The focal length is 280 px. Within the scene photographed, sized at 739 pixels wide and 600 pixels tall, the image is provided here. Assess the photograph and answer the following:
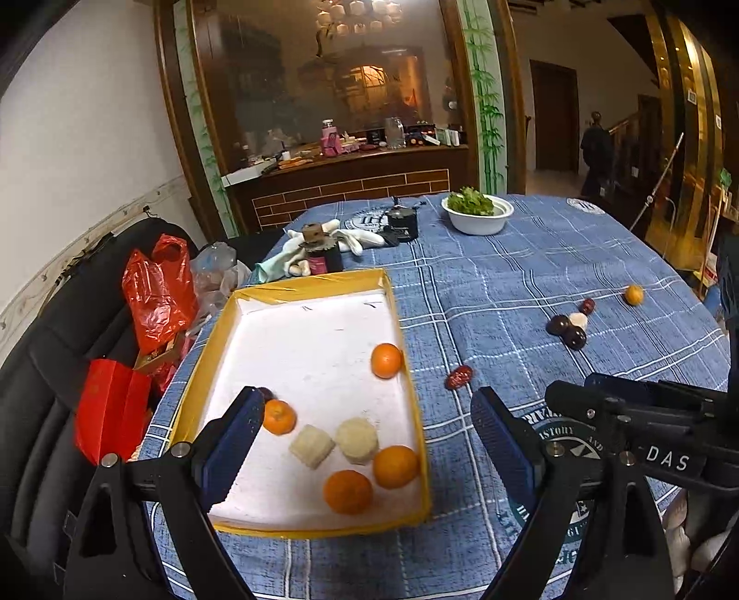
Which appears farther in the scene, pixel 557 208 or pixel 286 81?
pixel 286 81

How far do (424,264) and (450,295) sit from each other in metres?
0.088

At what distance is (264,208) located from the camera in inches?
51.59

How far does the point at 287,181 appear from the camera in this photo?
1.199m

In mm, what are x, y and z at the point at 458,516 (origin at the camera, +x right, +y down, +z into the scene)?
(68, 155, 165)

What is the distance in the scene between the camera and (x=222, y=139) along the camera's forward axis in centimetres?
112.7

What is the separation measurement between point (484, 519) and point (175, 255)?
0.911m

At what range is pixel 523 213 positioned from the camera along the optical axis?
570mm

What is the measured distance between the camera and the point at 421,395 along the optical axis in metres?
0.270

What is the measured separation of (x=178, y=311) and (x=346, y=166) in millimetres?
901

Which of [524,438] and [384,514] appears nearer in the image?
[524,438]

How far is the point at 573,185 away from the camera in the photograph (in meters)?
2.973

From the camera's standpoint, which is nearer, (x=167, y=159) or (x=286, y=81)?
(x=286, y=81)

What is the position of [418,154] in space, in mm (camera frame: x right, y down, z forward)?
(220, -683, 1101)

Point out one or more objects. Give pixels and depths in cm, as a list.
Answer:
- red date [458, 376]: 26.3 cm
- yellow-rimmed box [331, 369]: 30.9 cm

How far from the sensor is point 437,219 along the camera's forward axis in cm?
58.4

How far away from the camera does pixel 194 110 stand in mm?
1074

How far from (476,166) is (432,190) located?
0.811 ft
